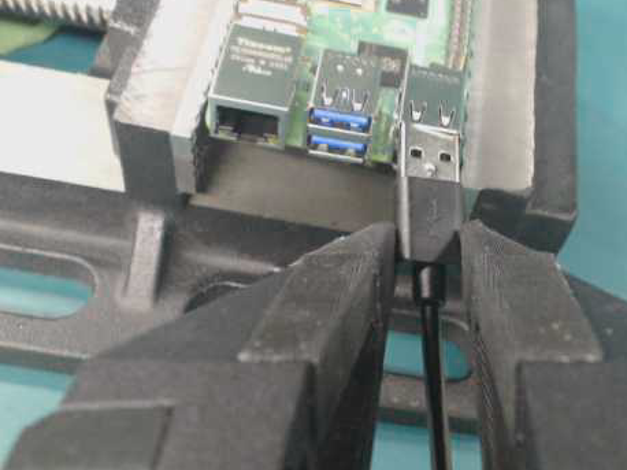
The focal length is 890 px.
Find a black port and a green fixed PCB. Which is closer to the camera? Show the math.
Black port: pixel (253, 128), depth: about 20.0 cm
Green fixed PCB: pixel (323, 18), depth: about 22.7 cm
Comparison: 20.0 < 22.7
Closer to the camera: black port
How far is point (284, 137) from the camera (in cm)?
19.9
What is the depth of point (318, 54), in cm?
21.9
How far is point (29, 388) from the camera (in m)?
0.215
